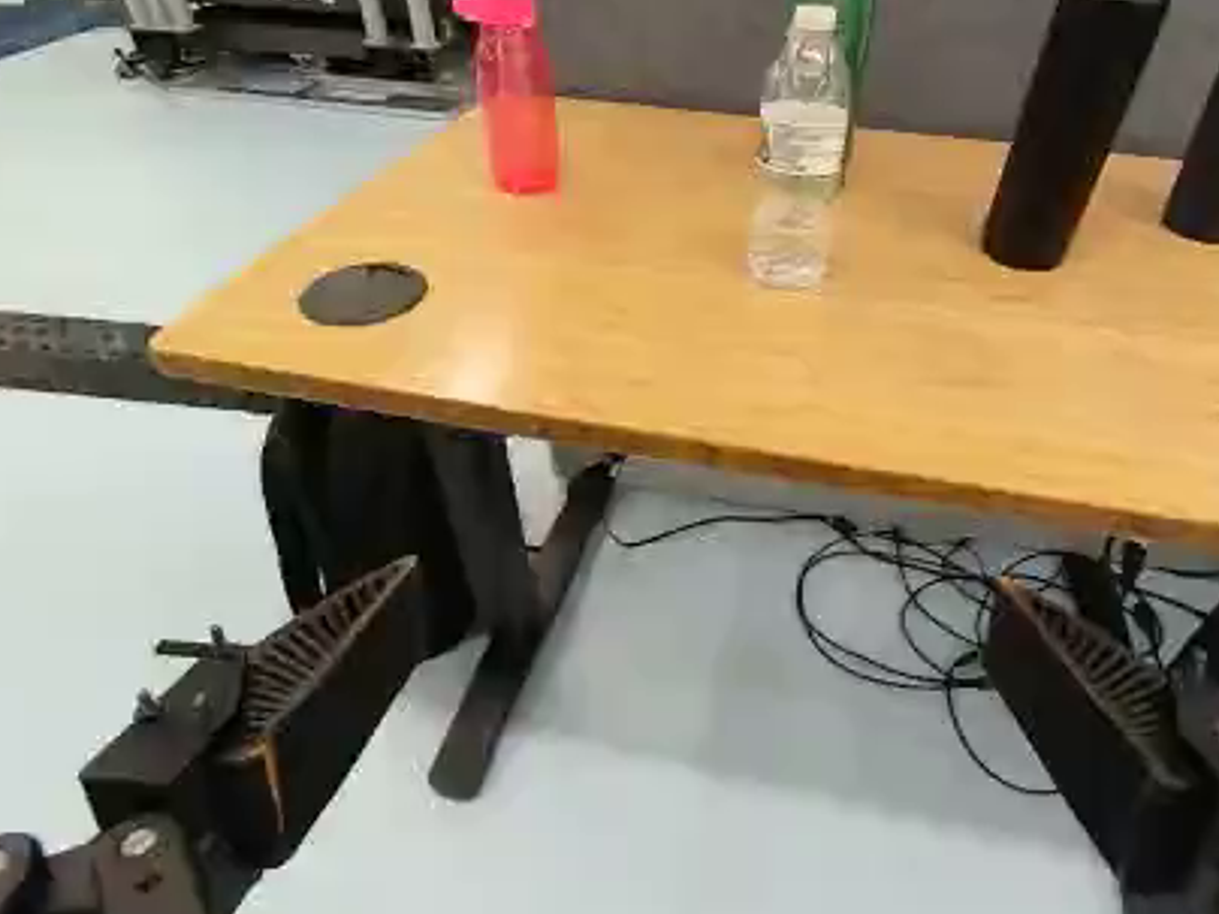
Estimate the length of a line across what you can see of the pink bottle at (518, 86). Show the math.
Physical size ≈ 6.9 cm
Endpoints: (477, 96), (551, 79)
Apparent size = √((551 − 477)² + (96 − 79)²) = 76 px
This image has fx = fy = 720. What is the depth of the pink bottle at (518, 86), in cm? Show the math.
Distance from the camera = focal length × physical size / apparent size = 720 × 6.9 / 76 = 65.4 cm
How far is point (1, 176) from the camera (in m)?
2.446
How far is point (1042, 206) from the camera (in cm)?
59.2
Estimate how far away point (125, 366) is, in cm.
164.9
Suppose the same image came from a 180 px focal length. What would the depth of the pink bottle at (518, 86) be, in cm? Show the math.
Distance from the camera = focal length × physical size / apparent size = 180 × 6.9 / 76 = 16.3 cm
